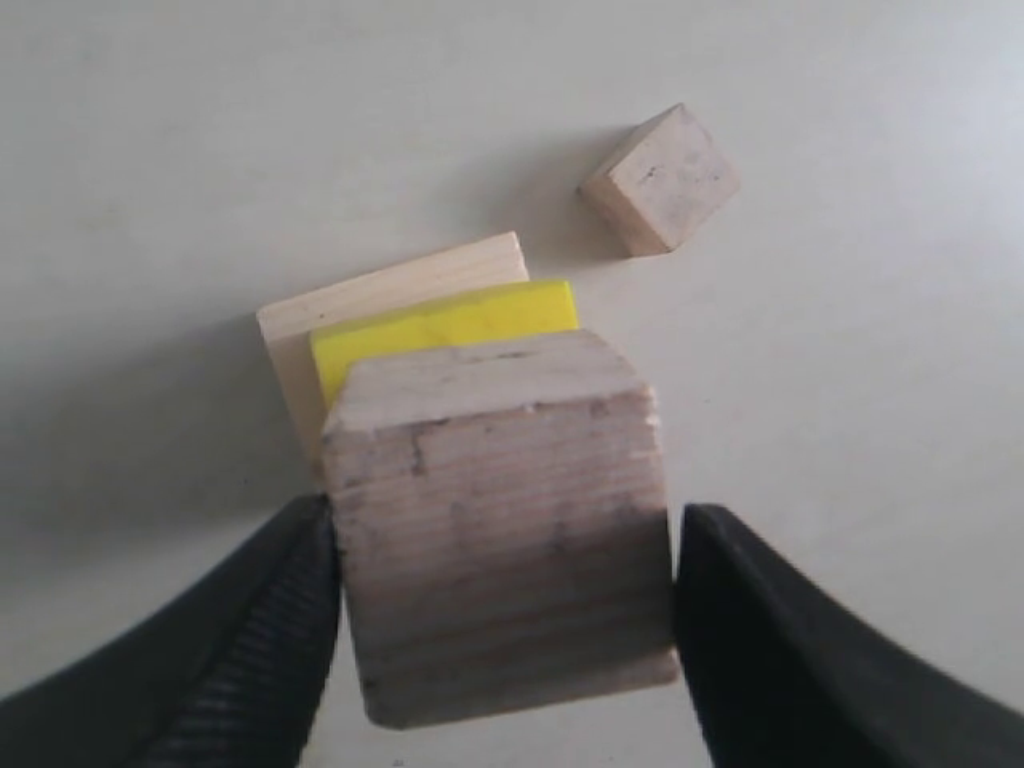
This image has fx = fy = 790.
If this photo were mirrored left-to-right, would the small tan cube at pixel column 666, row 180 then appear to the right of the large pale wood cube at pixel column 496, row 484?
no
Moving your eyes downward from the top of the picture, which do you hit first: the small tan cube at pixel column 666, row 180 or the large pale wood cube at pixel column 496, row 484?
the small tan cube
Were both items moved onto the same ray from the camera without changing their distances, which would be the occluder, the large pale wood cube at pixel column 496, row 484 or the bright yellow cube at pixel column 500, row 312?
the large pale wood cube
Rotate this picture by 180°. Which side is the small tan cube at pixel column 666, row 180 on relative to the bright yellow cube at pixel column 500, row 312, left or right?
left
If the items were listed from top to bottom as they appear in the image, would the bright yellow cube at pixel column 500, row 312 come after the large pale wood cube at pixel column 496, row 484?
no
